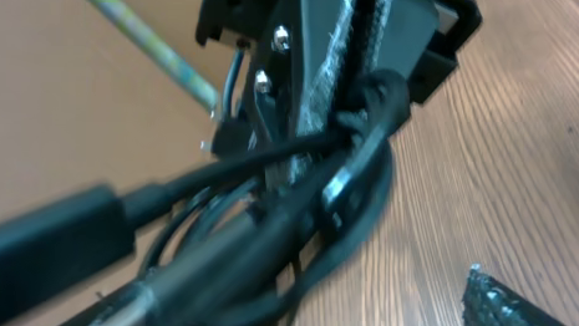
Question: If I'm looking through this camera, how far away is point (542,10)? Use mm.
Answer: 568 mm

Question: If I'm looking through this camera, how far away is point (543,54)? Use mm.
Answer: 526 mm

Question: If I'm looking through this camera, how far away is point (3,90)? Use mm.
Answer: 623 mm

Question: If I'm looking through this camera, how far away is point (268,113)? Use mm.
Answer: 133 mm

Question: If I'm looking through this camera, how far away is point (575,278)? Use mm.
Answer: 367 mm

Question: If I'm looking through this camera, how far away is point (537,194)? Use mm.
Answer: 430 mm

